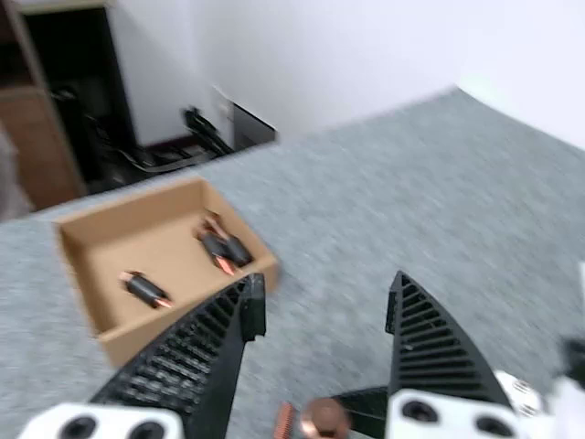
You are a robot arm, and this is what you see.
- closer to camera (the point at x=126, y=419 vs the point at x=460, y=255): The point at x=126, y=419.
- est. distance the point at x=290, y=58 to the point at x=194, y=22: 568 millimeters.
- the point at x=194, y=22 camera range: 1438 millimeters.
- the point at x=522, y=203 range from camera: 468 millimeters.
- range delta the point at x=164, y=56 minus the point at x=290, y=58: 465 millimeters.
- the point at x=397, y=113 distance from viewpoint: 660 millimeters.
